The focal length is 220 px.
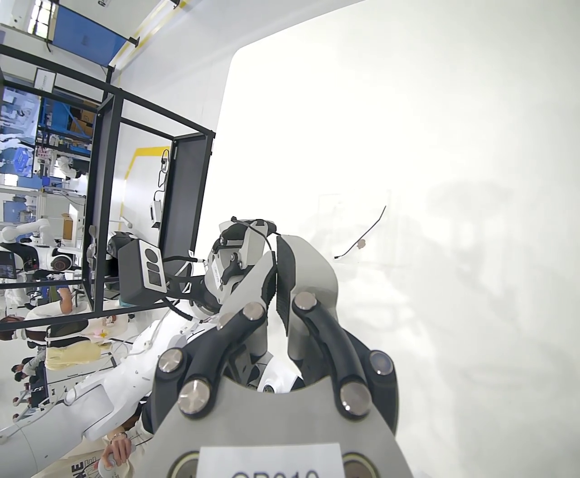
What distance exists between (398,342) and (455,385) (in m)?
0.070

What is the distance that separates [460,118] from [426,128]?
0.117 feet

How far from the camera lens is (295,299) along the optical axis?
0.082 metres

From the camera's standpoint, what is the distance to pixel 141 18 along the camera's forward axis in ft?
9.480

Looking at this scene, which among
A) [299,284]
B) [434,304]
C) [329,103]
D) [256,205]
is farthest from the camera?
[256,205]

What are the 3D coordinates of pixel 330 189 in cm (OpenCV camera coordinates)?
(7.7, -6.8, 33.8)

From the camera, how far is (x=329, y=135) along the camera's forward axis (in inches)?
13.53

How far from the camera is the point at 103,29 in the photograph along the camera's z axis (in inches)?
116.40

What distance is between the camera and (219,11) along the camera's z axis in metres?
1.885

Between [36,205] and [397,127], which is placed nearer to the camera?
[397,127]

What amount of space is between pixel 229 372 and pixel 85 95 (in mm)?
5303

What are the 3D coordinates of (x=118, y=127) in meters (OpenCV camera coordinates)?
(-0.555, -0.367, 0.729)

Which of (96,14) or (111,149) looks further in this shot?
(96,14)

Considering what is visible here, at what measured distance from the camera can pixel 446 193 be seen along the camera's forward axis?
23.8 cm

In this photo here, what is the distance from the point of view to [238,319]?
7.8 centimetres

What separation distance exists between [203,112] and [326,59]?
1.865m

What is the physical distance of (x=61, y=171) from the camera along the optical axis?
3093 millimetres
